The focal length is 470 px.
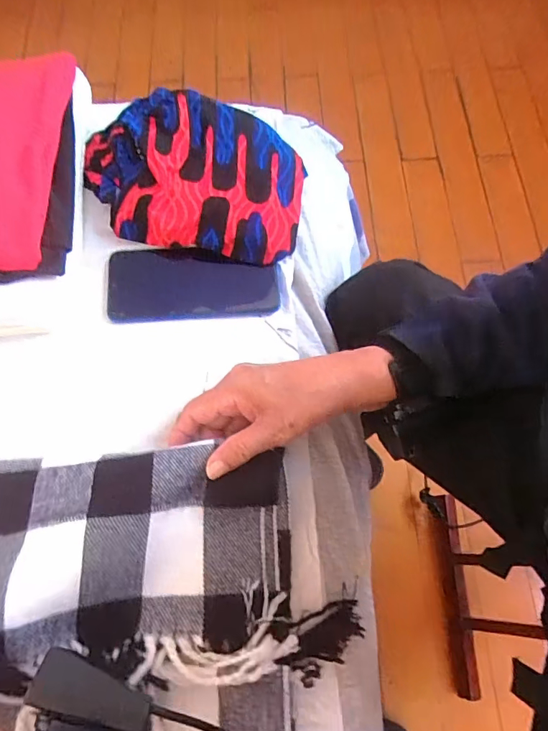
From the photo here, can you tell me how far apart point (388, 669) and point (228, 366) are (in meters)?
0.643

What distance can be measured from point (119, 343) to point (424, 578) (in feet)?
2.239

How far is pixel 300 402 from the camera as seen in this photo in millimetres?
351

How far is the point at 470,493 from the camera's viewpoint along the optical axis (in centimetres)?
50.6

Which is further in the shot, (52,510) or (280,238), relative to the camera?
(280,238)

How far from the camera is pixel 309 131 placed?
2.002 ft

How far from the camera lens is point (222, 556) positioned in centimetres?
35.3

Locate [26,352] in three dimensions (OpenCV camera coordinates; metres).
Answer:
(-0.232, -0.012, 0.429)

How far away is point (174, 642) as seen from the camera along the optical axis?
1.035 ft

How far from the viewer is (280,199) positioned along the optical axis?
0.477 m

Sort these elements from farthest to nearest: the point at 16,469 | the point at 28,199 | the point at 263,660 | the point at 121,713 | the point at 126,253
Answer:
the point at 126,253, the point at 28,199, the point at 16,469, the point at 263,660, the point at 121,713

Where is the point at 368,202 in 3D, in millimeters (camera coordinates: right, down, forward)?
(269, -469, 1387)

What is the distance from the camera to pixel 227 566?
0.350 meters

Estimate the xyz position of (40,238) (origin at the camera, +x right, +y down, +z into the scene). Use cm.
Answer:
(-20.4, -11.1, 40.4)

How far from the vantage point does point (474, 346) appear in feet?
1.186

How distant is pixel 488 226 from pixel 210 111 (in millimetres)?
1231

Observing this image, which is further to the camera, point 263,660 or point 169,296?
point 169,296

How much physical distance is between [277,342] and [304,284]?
0.075m

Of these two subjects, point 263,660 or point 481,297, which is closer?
point 263,660

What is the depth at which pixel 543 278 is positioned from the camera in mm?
360

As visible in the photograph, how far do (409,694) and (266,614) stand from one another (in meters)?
0.584

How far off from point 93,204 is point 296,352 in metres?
0.260

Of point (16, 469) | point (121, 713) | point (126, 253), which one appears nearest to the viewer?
point (121, 713)
